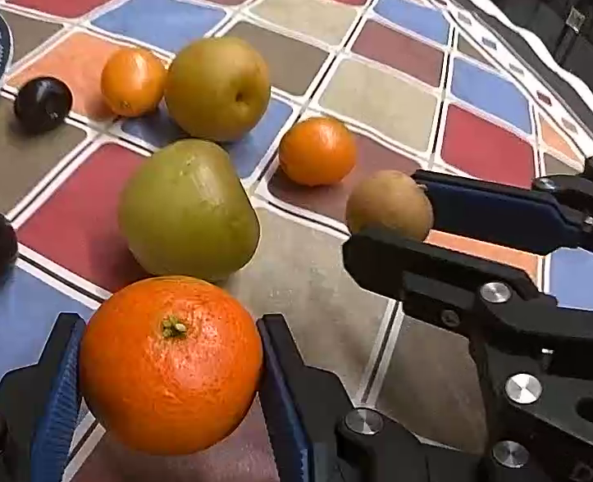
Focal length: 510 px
From the viewpoint of this photo, the spot at pixel (244, 322) is 111 millimetres away.
The spot at pixel (458, 73) has a depth from the camera of 345 millimetres.
From the viewpoint of this photo, the spot at pixel (95, 70) is 245 millimetres away.
